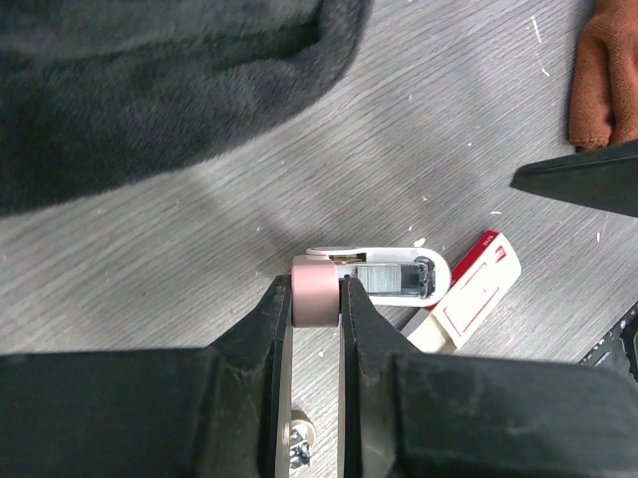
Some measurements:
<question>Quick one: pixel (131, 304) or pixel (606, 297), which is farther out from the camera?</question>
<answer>pixel (606, 297)</answer>
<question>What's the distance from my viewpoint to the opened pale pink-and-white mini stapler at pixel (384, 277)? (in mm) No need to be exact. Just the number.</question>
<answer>174</answer>
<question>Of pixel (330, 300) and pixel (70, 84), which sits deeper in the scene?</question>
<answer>pixel (330, 300)</answer>
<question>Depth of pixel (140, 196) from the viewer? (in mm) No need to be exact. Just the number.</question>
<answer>157</answer>
